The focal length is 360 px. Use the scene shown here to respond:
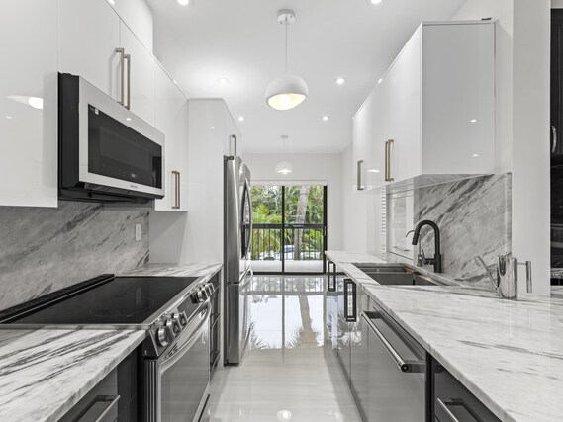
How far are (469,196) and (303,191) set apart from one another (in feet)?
18.7

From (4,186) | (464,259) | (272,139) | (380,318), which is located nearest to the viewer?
(4,186)

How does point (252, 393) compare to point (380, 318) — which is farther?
point (252, 393)

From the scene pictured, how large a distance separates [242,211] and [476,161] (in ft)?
6.05

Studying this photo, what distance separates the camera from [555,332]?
111 centimetres

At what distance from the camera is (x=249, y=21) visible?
2.58 metres

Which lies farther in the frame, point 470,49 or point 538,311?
point 470,49

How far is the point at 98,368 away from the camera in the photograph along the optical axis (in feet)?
2.91

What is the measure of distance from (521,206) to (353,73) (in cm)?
232

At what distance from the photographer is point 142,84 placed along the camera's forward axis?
197cm

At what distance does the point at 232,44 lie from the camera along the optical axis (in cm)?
292

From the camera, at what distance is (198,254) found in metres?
2.86

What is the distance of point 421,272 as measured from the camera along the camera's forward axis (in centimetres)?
245

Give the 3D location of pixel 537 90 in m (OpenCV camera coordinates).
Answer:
(1.18, -0.56, 1.65)

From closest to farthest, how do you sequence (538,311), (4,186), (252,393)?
(4,186)
(538,311)
(252,393)

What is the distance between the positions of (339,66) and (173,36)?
1.50 meters

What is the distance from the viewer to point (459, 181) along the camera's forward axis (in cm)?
218

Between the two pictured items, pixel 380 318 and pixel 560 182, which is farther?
pixel 560 182

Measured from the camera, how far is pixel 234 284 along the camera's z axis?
2.91 metres

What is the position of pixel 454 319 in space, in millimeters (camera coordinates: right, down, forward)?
(606, 381, 1254)

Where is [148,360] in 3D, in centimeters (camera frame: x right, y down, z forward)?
(-45, 51, 120)

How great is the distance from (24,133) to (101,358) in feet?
2.23

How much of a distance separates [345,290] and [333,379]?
2.87 ft
